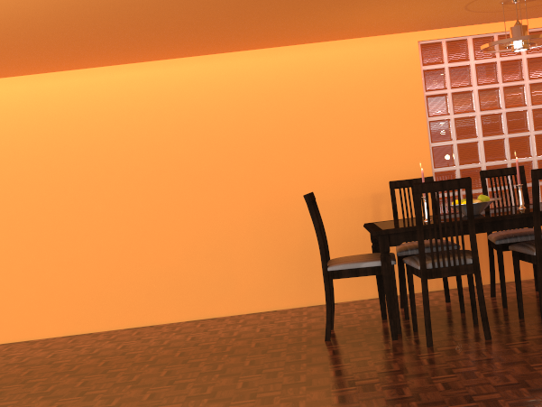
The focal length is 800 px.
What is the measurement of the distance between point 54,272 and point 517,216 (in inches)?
125

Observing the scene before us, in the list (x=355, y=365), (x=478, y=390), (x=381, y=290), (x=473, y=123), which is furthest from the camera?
(x=473, y=123)

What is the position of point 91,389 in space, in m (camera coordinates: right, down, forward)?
(-0.86, 0.89, 3.92)

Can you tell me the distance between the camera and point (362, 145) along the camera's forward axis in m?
5.45

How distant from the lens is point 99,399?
146 inches

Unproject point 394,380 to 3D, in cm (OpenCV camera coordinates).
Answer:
(52, 74, 333)

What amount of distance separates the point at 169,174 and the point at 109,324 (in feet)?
3.62

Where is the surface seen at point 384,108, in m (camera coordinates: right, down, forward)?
(0.78, -0.65, 5.43)

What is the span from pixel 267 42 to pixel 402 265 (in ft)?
5.11

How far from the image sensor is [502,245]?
4.54 m

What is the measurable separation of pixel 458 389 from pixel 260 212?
104 inches

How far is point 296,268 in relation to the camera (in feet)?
18.0

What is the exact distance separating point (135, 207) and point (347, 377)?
252cm

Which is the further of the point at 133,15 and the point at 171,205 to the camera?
the point at 171,205

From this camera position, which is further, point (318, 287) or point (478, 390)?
point (318, 287)

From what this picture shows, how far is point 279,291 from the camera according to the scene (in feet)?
18.1

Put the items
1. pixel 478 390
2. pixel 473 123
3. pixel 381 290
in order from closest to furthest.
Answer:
pixel 478 390 → pixel 381 290 → pixel 473 123

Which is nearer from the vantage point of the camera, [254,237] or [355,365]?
[355,365]

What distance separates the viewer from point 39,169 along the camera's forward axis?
18.2ft

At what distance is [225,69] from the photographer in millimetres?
5472

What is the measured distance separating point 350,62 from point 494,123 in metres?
1.08

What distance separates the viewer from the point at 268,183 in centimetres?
549

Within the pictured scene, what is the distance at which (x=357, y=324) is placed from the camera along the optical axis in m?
4.64
